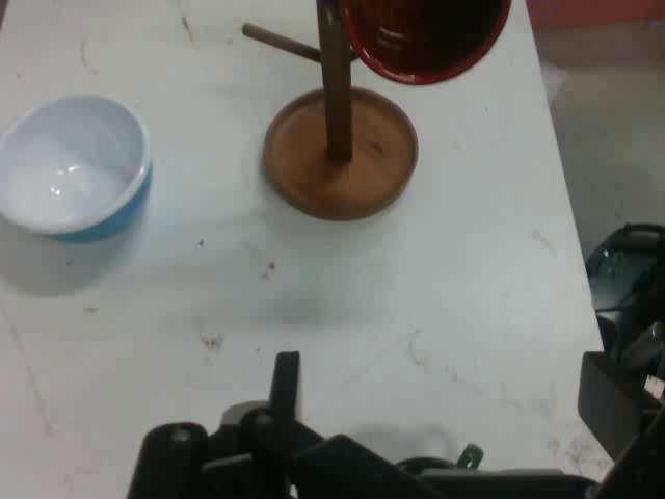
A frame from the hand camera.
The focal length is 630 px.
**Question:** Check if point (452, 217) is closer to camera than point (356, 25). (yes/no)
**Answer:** No.

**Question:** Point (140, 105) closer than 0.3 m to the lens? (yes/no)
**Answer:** No.

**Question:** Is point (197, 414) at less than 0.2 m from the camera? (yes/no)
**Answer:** No.

